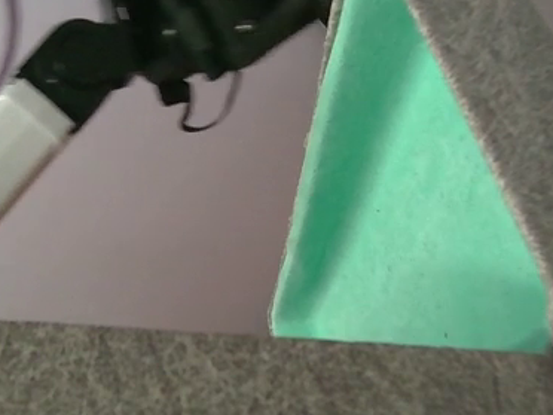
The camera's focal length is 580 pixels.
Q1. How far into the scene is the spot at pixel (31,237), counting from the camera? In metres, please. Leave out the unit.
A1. 0.721

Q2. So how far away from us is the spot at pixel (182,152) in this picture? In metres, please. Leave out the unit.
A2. 0.802

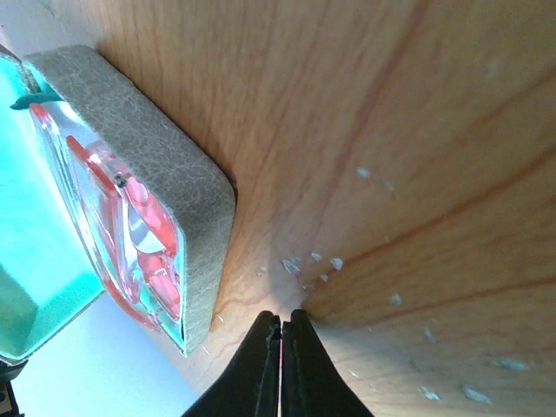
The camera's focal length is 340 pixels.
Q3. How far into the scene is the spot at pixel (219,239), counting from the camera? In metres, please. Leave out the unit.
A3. 0.087

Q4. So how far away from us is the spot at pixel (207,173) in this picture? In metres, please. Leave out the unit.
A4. 0.076

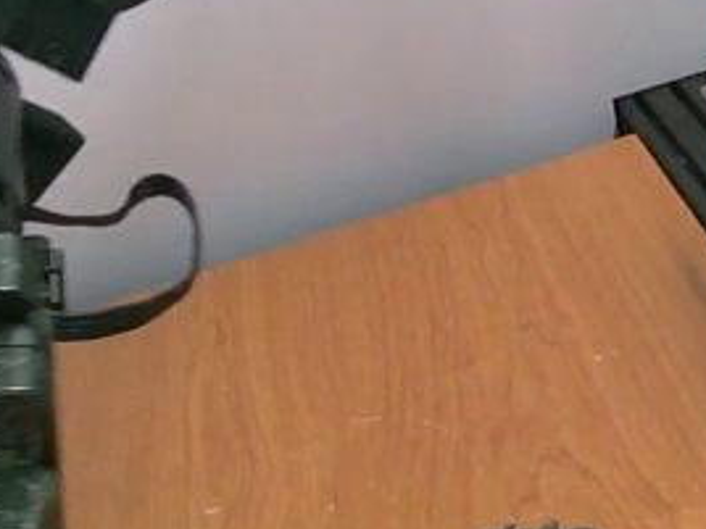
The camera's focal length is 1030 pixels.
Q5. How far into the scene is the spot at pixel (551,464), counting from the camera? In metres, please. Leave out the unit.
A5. 0.511

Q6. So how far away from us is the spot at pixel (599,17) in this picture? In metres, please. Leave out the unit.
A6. 0.741

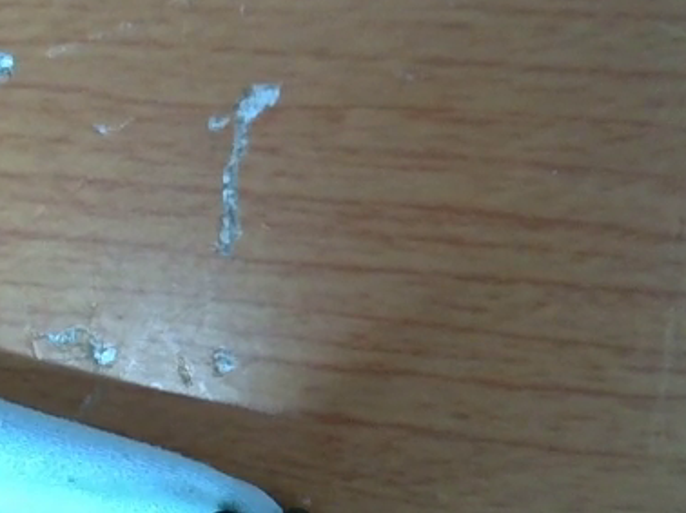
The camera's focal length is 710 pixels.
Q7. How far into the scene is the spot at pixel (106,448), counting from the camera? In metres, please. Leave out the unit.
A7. 0.090

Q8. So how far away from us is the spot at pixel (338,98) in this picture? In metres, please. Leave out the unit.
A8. 0.077

